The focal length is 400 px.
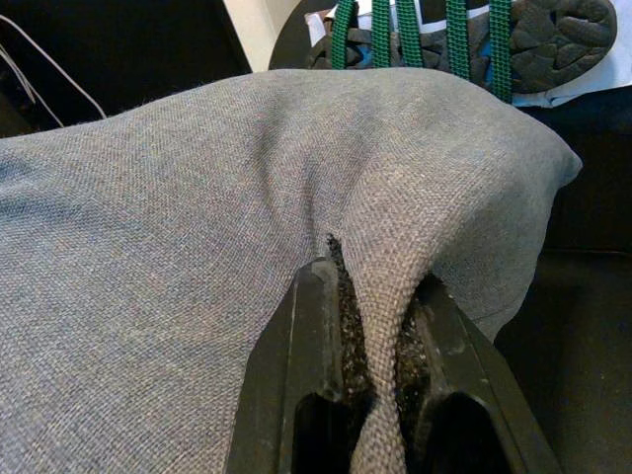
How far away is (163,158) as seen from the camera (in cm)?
11.7

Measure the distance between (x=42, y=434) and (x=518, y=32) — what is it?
0.36 metres

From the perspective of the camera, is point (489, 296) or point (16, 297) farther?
point (489, 296)

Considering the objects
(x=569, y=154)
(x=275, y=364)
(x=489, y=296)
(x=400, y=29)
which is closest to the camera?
(x=275, y=364)

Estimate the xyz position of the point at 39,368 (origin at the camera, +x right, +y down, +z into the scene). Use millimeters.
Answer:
(-53, 26, 78)

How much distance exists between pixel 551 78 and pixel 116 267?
0.33 meters

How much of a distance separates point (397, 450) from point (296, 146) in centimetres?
9.0

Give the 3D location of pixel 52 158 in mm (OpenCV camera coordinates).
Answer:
(-73, -21, 113)

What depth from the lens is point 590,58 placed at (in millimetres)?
281

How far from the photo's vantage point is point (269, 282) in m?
0.10

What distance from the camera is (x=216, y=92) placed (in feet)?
0.47

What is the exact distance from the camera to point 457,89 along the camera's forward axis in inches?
6.73

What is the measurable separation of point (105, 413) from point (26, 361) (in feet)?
0.07

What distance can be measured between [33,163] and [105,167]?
0.064ft

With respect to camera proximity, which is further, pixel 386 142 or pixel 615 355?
pixel 615 355

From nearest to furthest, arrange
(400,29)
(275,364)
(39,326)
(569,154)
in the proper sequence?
1. (275,364)
2. (39,326)
3. (569,154)
4. (400,29)

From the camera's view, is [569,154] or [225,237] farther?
[569,154]

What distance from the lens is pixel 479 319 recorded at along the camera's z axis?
116 mm

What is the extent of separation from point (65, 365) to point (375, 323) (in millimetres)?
60

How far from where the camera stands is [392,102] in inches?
5.59

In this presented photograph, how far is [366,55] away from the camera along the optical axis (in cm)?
36.9

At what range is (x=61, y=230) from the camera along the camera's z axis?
10.2cm

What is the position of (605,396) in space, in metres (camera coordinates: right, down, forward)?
(0.271, 0.150, 0.373)
